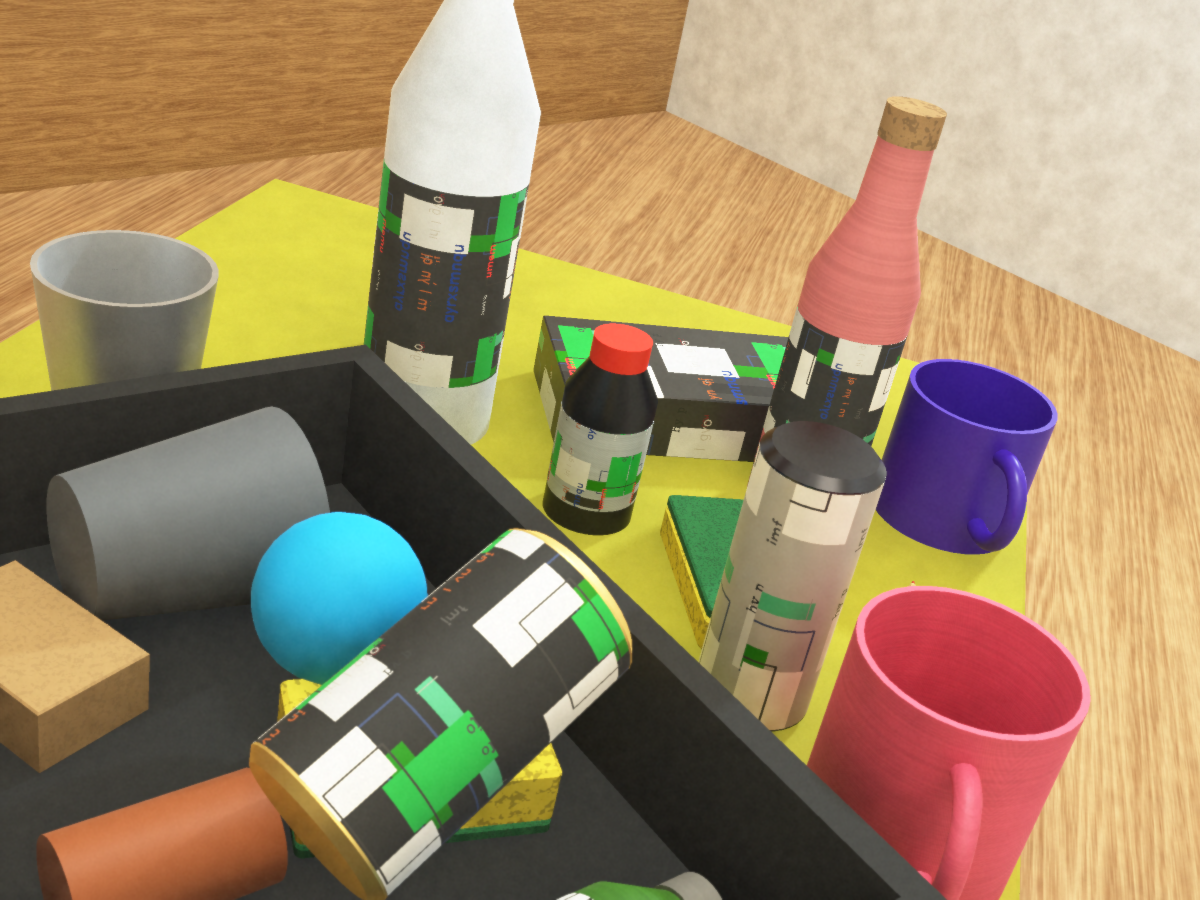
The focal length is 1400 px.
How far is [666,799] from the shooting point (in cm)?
54.1

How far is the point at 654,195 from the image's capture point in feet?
11.633

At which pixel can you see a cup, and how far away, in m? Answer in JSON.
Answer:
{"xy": [182, 516], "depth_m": 0.559}

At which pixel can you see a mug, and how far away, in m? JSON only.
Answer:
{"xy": [941, 756], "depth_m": 0.498}

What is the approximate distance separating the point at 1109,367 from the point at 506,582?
9.561 feet

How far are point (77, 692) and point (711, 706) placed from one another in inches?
9.24

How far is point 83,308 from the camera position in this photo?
24.77 inches

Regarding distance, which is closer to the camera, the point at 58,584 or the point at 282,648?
the point at 282,648

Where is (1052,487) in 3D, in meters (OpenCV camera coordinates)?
(0.838, 0.069, 2.586)

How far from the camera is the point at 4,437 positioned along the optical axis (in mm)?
595

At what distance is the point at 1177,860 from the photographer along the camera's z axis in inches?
70.07

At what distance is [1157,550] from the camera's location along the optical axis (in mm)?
2456

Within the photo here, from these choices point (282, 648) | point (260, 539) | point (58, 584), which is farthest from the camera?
point (58, 584)

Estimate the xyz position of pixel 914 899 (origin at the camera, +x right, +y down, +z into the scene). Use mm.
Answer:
(101, 144, 448)

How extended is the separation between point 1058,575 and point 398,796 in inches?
81.32

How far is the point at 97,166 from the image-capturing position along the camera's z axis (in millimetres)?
2962

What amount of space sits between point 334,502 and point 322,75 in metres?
2.754

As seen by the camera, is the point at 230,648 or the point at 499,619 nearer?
the point at 499,619

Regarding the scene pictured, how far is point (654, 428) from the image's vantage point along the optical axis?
0.801 metres
